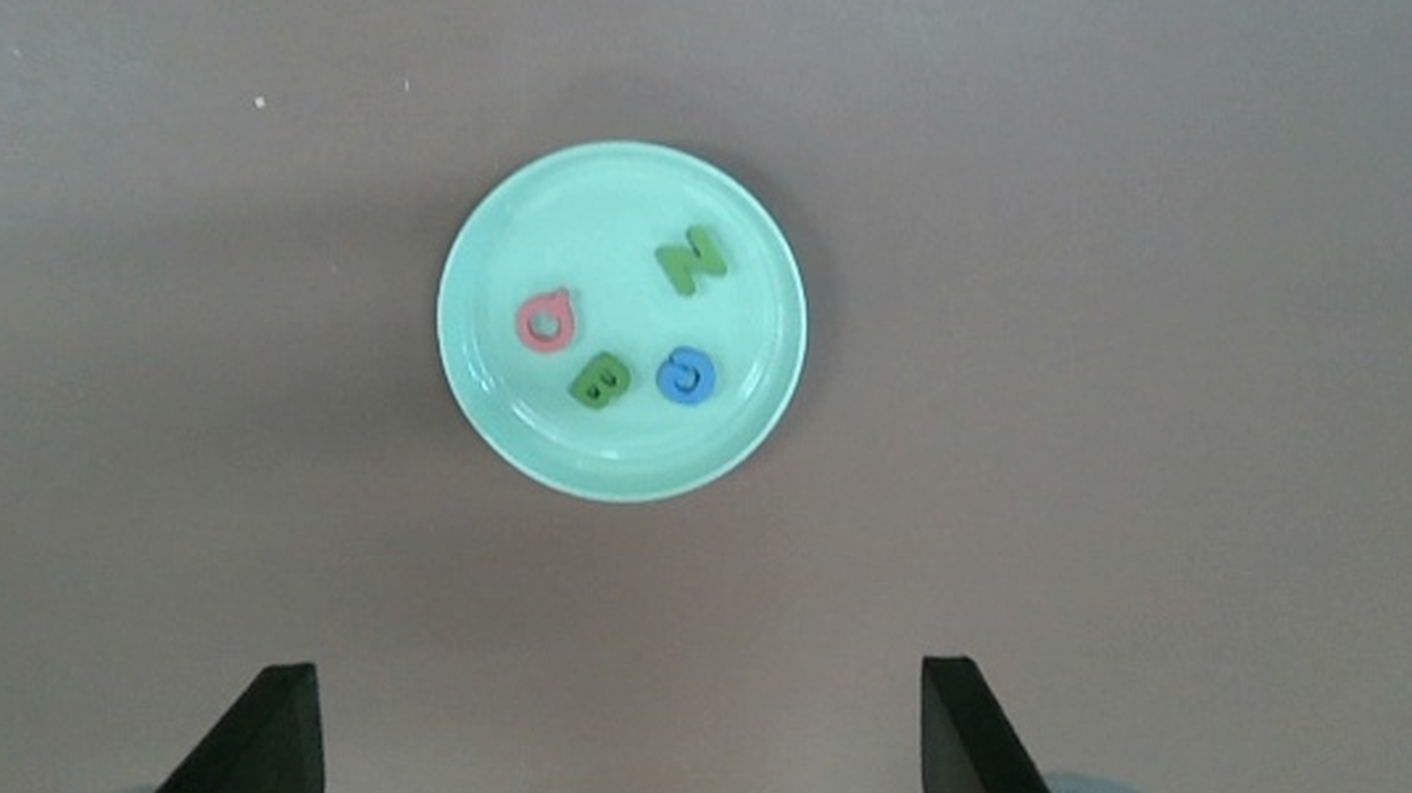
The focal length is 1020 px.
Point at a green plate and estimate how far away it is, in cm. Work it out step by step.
Position in the image: (620, 304)
Endpoints: (438, 321), (804, 321)
Size in the image = 804 − 438 = 366 px
True size ≈ 19.6 cm
Depth = focal length × true size ÷ size in the image = 1020 × 19.6 ÷ 366 = 54.6 cm
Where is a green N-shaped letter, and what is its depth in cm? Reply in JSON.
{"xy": [691, 262], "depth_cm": 55.6}
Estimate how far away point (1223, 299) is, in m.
0.56
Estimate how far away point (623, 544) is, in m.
0.60
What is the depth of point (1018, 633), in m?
0.61
